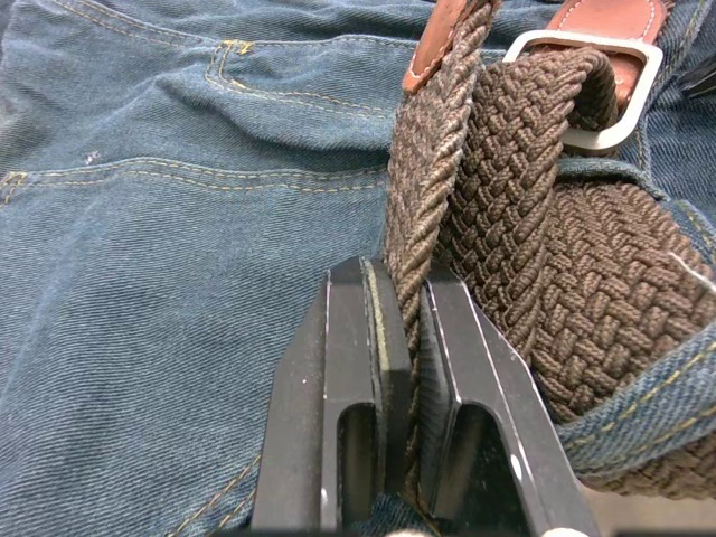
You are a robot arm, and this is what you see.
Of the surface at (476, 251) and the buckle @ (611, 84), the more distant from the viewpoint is the buckle @ (611, 84).
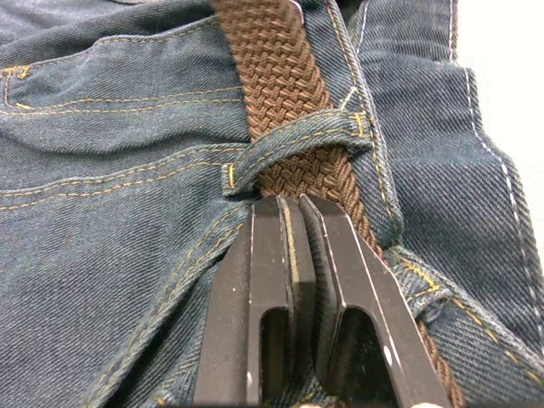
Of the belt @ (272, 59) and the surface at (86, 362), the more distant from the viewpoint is the belt @ (272, 59).
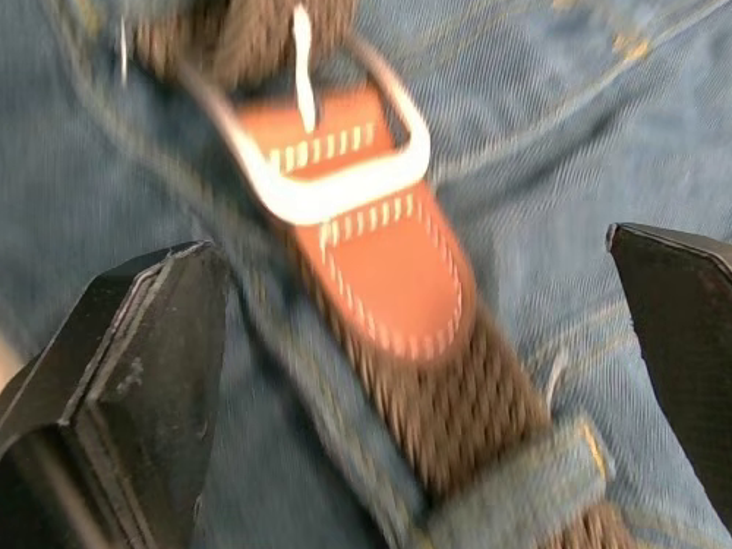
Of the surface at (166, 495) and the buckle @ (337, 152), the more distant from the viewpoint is the buckle @ (337, 152).
